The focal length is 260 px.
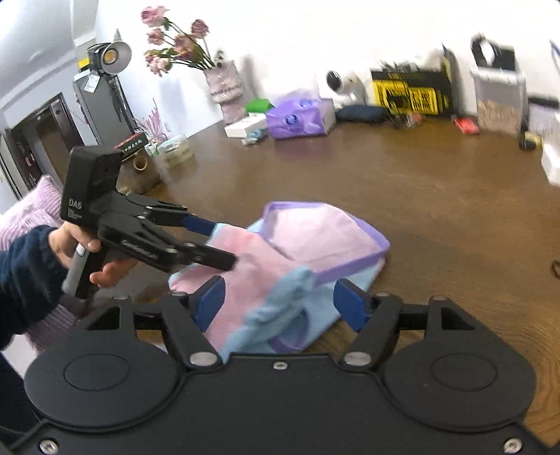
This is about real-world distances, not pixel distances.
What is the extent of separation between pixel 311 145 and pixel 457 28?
17.32 inches

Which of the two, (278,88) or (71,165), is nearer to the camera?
(71,165)

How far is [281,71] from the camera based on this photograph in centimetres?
81.1

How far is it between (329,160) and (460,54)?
404mm

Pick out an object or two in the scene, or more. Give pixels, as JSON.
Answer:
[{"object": "garment", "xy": [280, 266]}]

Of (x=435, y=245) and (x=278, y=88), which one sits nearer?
(x=435, y=245)

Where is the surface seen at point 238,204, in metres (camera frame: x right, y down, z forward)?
(-0.068, -0.025, 0.412)

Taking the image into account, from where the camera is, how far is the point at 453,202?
26.5 cm

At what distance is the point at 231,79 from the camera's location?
0.855 m

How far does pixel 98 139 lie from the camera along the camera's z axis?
100.06 inches

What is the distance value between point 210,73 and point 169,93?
0.981 meters

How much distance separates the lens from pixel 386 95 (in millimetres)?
527

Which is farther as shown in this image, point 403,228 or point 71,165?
point 403,228

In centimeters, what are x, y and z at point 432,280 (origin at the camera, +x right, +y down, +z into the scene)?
(13.3, 5.4, 19.9)

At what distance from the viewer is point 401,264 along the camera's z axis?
226 millimetres

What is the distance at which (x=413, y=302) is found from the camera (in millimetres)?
190

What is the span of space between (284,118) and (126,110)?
2885 millimetres

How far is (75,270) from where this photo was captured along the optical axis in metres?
0.208
